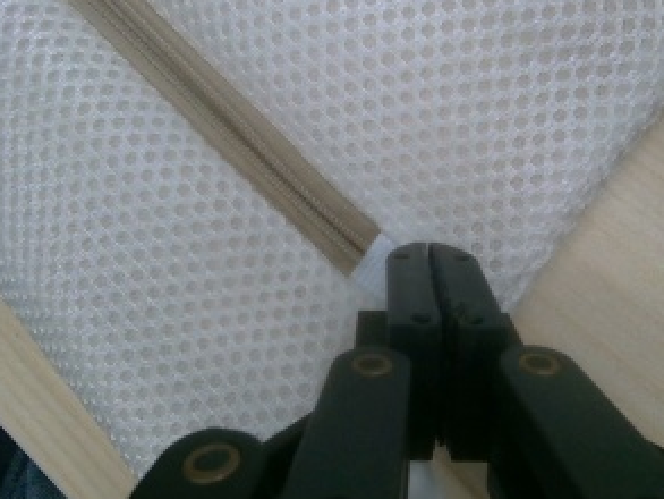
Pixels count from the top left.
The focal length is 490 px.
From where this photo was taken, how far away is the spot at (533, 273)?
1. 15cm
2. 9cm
2.
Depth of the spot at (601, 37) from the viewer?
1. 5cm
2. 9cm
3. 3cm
2.
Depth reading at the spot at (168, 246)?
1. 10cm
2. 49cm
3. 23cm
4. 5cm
1.
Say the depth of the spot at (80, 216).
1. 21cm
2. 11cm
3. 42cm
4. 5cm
2.
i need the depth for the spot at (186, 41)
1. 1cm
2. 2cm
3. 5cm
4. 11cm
4.
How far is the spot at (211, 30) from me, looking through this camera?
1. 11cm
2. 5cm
1.
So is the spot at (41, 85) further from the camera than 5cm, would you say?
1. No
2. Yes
2.
